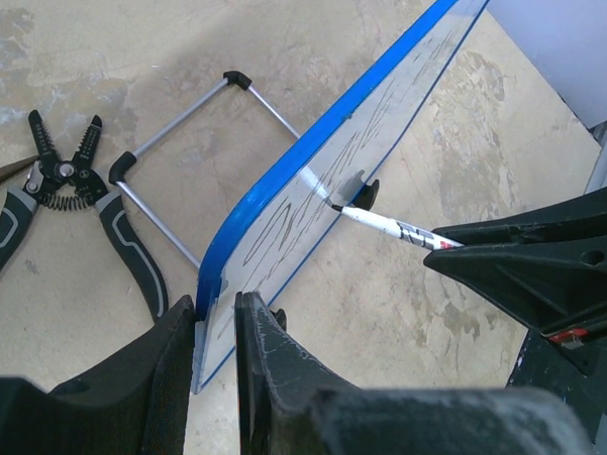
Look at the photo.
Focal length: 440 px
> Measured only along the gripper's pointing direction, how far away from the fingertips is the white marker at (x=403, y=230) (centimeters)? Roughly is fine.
Something like 9 centimeters.
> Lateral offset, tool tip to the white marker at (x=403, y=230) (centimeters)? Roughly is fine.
It's 10 centimeters right.
